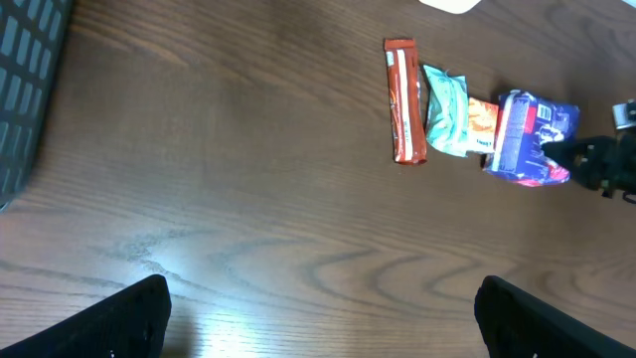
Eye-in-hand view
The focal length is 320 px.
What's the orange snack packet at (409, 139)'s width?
About 4.0 centimetres.

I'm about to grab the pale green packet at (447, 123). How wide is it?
About 5.7 centimetres.

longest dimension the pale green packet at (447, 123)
About 11.5 centimetres.

